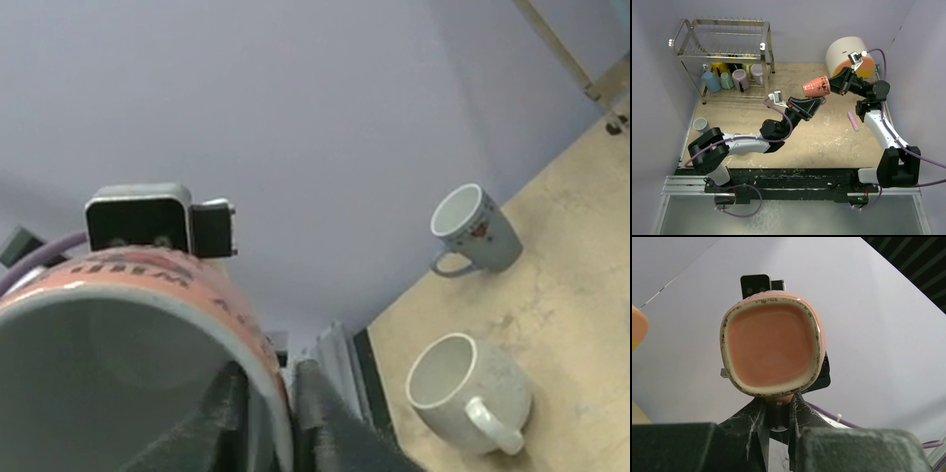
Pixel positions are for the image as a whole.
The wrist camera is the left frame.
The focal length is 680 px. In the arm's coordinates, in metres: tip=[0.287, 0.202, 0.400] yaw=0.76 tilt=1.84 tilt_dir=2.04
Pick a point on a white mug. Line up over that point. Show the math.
White mug: at (469, 392)
Going straight down, the gripper lands at: (272, 369)
Gap right in the image ≈ -0.077 m (measured in the arm's xy plane; from this camera angle, the point appears right of the landing spot)
Gap up in the image ≈ 0.334 m (measured in the arm's xy plane; from this camera angle, the point appears below the landing spot)
Image right, in the arm's axes = (cos(yaw), sin(yaw)) = (cos(0.76), sin(0.76)) = (0.725, 0.689)
Image up, in the arm's axes = (-sin(yaw), cos(yaw)) = (-0.689, 0.725)
Move = gap right * image right + gap up * image up = -0.077 * (0.725, 0.689) + 0.334 * (-0.689, 0.725) = (-0.286, 0.189) m
Target = tip + move = (0.287, 0.202) + (-0.286, 0.189) = (0.001, 0.391) m
Length of the move = sqrt((-0.286)^2 + 0.189^2) = 0.343 m
Lined up to begin with (within 0.02 m)? 0.343 >= 0.02, so no
